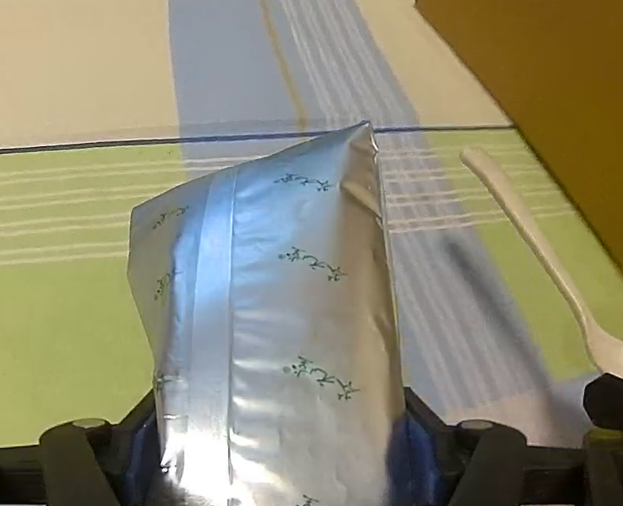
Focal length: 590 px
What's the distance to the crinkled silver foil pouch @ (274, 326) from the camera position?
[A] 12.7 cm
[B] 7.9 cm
[A]
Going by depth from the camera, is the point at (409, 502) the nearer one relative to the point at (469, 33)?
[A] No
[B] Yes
[B]
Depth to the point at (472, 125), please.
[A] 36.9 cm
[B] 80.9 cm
[A]
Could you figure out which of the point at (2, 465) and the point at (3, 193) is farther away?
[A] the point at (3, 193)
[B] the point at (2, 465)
[A]
